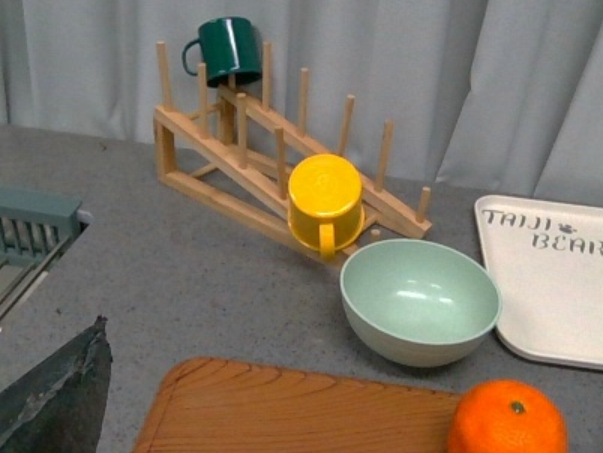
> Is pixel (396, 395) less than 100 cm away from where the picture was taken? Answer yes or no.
yes
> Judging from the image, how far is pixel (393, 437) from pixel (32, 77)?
68.4 cm
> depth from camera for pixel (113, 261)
60.6 cm
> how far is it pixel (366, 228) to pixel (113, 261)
27.3 cm
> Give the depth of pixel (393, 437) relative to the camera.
42.8 cm
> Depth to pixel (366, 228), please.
66.8 cm
